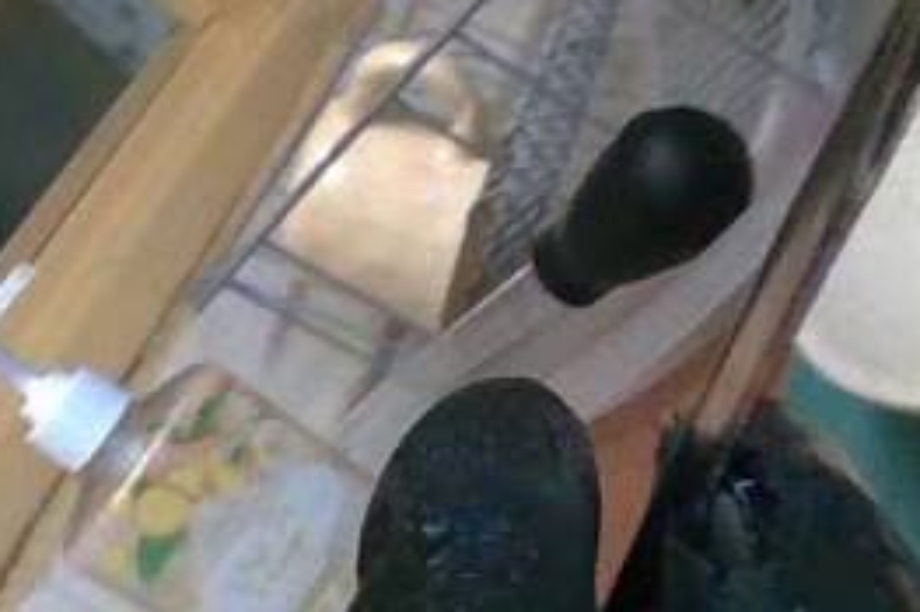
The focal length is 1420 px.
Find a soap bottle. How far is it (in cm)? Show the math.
Position in the image: (215, 512)
Opposite edges: (88, 575), (211, 363)
Span in the image = √((211 − 88)² + (575 − 363)²) = 245 px
Real span ≈ 7.3 cm
Distance from the camera = focal length × real span / span in the image = 1420 × 7.3 / 245 = 42.3 cm
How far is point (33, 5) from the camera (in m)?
0.726
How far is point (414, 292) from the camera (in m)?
0.552
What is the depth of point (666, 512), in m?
0.087
